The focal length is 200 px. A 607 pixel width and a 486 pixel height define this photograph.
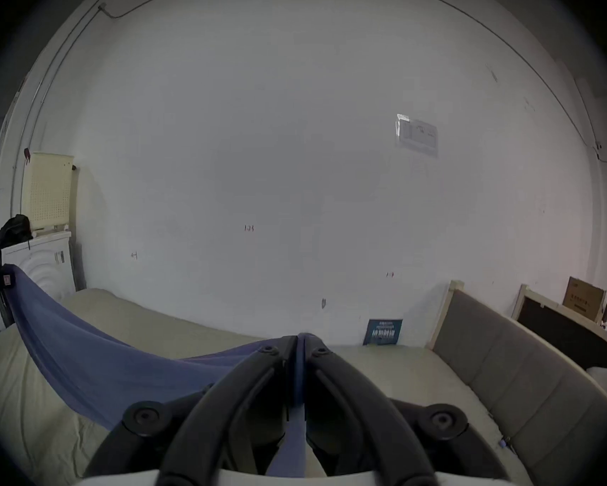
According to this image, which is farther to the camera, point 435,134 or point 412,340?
point 412,340

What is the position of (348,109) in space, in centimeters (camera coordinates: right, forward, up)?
(18.8, 70.9, 55.5)

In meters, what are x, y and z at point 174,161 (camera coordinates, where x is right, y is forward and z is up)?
(-0.569, 0.728, 0.367)

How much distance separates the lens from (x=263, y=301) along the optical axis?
81.8 cm

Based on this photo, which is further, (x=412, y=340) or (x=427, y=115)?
(x=412, y=340)

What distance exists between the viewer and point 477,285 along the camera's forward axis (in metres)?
0.82

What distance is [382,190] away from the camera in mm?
760

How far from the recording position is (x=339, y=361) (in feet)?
0.25

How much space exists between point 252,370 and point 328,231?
0.73 metres

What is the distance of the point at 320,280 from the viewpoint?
808 mm

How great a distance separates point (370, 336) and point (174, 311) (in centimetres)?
95.0

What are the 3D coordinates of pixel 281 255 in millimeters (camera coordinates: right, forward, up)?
(-86, 793, -48)

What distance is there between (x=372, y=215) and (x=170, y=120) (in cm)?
100.4

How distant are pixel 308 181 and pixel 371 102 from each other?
46.0 centimetres

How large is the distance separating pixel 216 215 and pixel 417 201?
0.84 metres

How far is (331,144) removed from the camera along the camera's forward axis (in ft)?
2.40

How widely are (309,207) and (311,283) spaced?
0.30 metres

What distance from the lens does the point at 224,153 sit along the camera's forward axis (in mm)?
730

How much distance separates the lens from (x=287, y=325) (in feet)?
2.73

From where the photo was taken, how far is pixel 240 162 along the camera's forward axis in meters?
0.74
